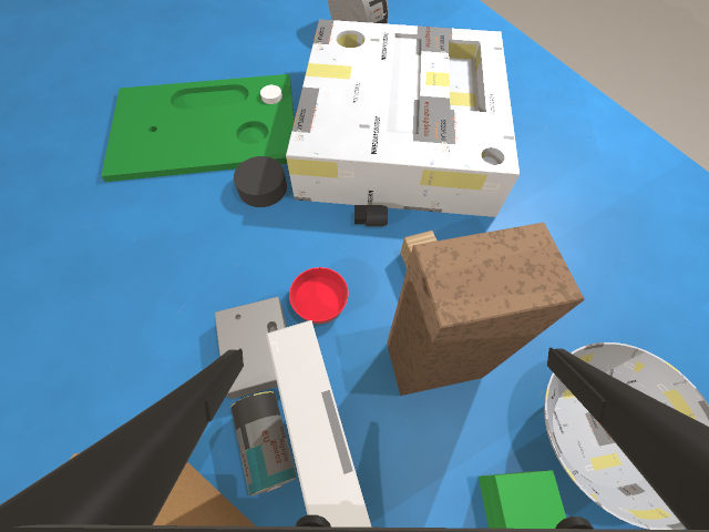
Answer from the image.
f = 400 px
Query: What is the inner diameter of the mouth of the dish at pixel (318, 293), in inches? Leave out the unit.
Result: 1.9
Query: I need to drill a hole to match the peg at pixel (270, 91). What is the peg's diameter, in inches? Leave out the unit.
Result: 0.9
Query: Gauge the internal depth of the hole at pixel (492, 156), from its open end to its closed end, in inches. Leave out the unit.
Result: 0.5
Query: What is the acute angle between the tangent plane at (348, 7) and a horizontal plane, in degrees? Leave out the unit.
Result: 90
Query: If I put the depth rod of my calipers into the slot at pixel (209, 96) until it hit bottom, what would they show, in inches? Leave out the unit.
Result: 0.3
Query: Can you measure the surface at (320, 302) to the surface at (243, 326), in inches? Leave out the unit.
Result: 2.7
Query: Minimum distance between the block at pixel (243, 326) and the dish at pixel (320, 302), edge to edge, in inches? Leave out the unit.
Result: 0.3
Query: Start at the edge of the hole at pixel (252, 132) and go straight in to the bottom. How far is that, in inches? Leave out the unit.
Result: 0.3
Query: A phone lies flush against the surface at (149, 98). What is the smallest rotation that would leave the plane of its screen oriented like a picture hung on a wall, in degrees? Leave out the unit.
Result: 90
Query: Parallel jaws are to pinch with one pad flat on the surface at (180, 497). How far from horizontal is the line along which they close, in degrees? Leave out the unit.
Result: 16
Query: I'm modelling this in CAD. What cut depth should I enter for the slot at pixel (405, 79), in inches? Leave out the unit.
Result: 0.2
